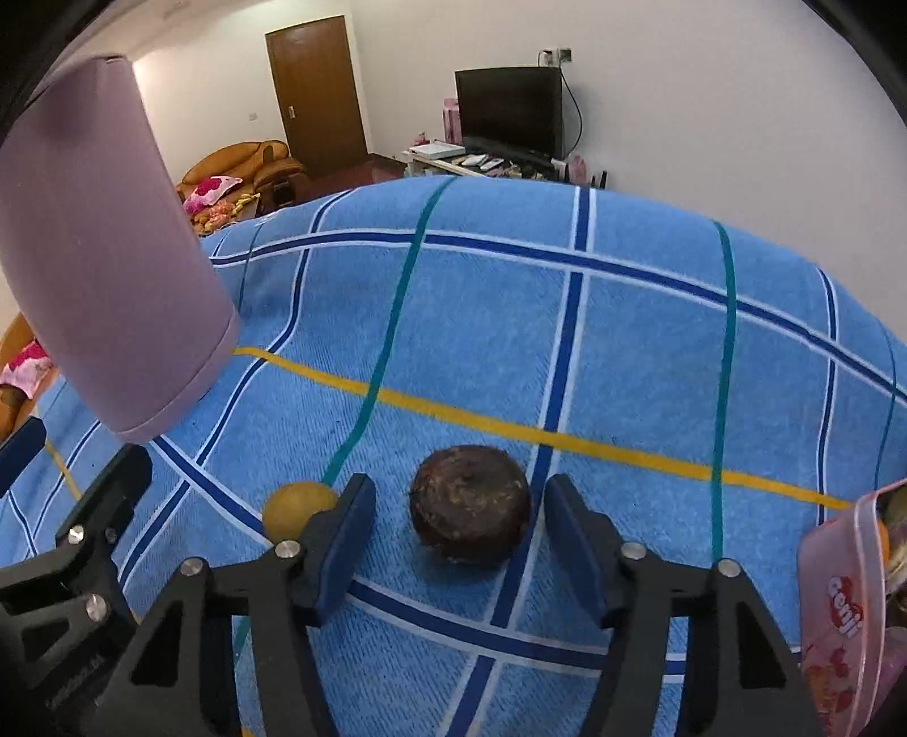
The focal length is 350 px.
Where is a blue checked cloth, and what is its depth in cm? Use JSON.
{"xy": [559, 308], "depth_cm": 14.5}
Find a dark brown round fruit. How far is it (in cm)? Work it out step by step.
Position in the image: (470, 502)
Endpoints: (410, 497), (530, 509)
Size in the image = sqrt((530 - 410)^2 + (509 - 497)^2) = 121 px
Actual size: about 3.8 cm
Depth = focal length * actual size / size in the image = 350 * 3.8 / 121 = 11.0 cm
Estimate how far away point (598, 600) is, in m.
0.06
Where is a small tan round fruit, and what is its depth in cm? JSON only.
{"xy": [288, 510], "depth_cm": 10.2}
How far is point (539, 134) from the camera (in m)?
1.20
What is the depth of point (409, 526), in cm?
11.9
